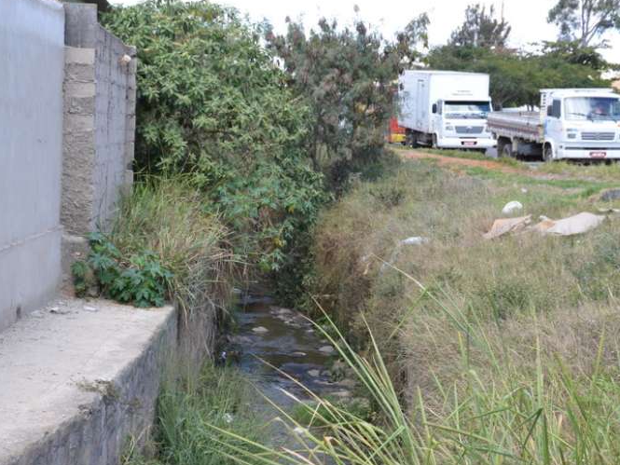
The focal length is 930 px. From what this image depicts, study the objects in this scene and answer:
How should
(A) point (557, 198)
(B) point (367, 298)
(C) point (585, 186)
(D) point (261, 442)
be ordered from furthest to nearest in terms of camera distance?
(C) point (585, 186) > (A) point (557, 198) > (B) point (367, 298) > (D) point (261, 442)

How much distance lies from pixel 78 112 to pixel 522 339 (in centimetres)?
409

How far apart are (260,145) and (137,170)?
5.34 feet

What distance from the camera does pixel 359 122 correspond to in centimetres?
1800

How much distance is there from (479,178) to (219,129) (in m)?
8.57

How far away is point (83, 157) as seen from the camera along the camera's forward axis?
7890 mm

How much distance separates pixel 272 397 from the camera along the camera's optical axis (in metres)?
9.84

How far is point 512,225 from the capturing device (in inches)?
441

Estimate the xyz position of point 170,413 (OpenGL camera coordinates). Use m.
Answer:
(-1.03, -1.33, -6.85)

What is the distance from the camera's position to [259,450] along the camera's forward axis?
22.6 feet

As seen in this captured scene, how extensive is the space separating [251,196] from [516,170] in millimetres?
12998

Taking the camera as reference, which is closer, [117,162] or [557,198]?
[117,162]

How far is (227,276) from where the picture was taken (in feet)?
32.1

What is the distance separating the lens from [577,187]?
16961 mm

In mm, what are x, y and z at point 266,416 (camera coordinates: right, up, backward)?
(-382, -1601, -8094)

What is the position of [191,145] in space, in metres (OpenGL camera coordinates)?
(-1.41, 1.04, -11.10)

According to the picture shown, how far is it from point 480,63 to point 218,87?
48.7 m

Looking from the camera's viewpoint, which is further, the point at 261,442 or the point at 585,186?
the point at 585,186

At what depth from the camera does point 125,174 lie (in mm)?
9722

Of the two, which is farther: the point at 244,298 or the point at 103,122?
the point at 244,298

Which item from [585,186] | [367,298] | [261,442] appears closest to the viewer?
[261,442]

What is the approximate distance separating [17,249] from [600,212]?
7.75 m

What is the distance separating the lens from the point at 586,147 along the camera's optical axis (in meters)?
27.8
